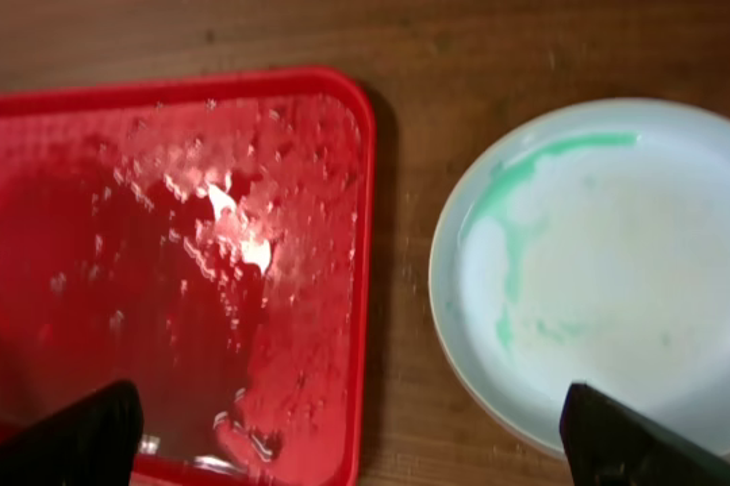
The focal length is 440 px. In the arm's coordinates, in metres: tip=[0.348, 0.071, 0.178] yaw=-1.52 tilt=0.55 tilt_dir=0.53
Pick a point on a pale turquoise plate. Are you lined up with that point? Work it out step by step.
Pale turquoise plate: at (626, 270)
Where the gripper would land: (431, 315)
Error right in the picture ~ 0.104 m
Error up in the picture ~ 0.027 m
Picture right, in the arm's axes = (cos(yaw), sin(yaw)) = (cos(-1.52), sin(-1.52)) = (0.051, -0.999)
Picture up, in the arm's axes = (-sin(yaw), cos(yaw)) = (0.999, 0.051)
Move = error right * picture right + error up * picture up = 0.104 * (0.051, -0.999) + 0.027 * (0.999, 0.051) = (0.032, -0.103) m
New position = tip + move = (0.348, 0.071) + (0.032, -0.103) = (0.380, -0.032) m
Distance to move = sqrt(0.032**2 + (-0.103)**2) = 0.108 m
Lined up (within 0.02 m)? 0.108 >= 0.02, so no
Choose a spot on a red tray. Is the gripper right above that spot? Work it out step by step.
Red tray: at (154, 257)
Where the gripper would land: (431, 315)
Error right in the picture ~ -0.212 m
Error up in the picture ~ 0.035 m
Picture right, in the arm's axes = (cos(yaw), sin(yaw)) = (cos(-1.52), sin(-1.52)) = (0.051, -0.999)
Picture up, in the arm's axes = (-sin(yaw), cos(yaw)) = (0.999, 0.051)
Move = error right * picture right + error up * picture up = -0.212 * (0.051, -0.999) + 0.035 * (0.999, 0.051) = (0.024, 0.214) m
New position = tip + move = (0.348, 0.071) + (0.024, 0.214) = (0.372, 0.285) m
Distance to move = sqrt(0.024**2 + 0.214**2) = 0.215 m
Lined up (within 0.02 m)? 0.215 >= 0.02, so no
